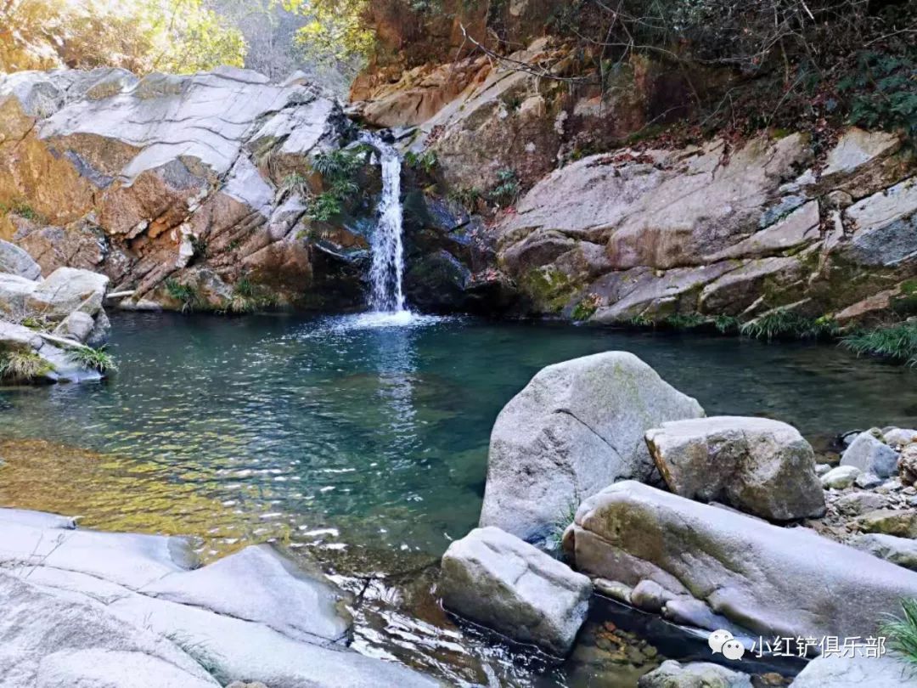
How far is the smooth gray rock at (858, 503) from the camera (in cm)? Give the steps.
Edges: (836, 509), (884, 497)
Real span ≈ 37.2 cm
Apparent span = √((884 - 836)² + (509 - 497)²) = 49 px
Focal length ≈ 590 px
Depth = focal length × real span / apparent span = 590 × 37.2 / 49 = 447.9 cm
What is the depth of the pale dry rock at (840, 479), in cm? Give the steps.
Edges: (821, 484), (860, 471)
Real span ≈ 33.2 cm
Apparent span = √((860 - 821)² + (484 - 471)²) = 41 px
Depth = focal length × real span / apparent span = 590 × 33.2 / 41 = 477.8 cm
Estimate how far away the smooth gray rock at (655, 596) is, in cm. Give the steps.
Edges: (633, 587), (664, 606)
Real span ≈ 23.0 cm
Apparent span = √((664 - 633)² + (606 - 587)²) = 36 px
Depth = focal length × real span / apparent span = 590 × 23.0 / 36 = 376.9 cm
